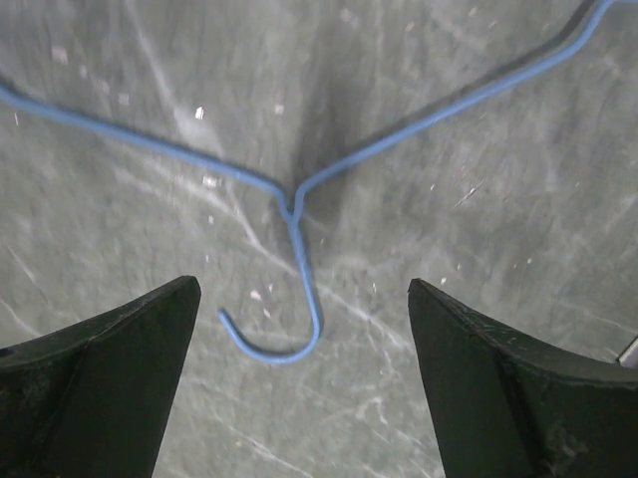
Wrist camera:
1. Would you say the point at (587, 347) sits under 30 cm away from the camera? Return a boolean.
True
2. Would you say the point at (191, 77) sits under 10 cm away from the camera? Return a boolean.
False
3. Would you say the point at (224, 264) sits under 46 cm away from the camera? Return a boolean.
True
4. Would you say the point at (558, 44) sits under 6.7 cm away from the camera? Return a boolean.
False
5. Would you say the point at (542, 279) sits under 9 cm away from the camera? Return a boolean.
False
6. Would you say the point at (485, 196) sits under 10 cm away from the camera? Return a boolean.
False
